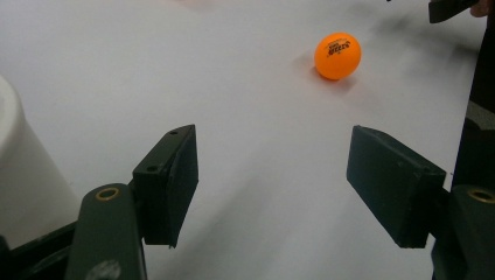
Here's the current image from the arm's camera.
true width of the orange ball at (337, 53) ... 1.5 in
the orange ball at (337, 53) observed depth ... 8.2 in
